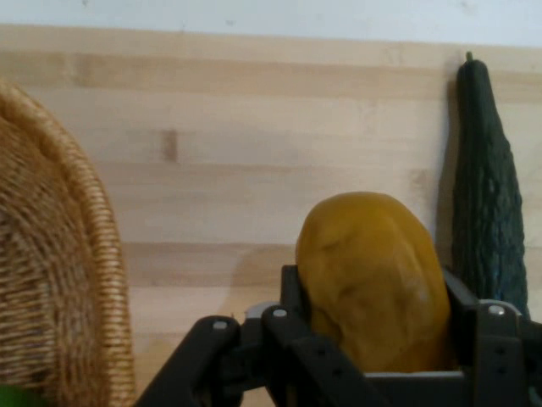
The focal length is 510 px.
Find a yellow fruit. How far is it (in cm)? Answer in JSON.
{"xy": [371, 275], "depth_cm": 15.0}
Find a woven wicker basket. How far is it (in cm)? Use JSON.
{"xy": [66, 345], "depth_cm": 24.3}
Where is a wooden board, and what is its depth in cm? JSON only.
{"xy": [215, 136], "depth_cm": 29.6}
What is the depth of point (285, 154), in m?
0.296
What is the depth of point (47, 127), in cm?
22.0
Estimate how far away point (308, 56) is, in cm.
32.1
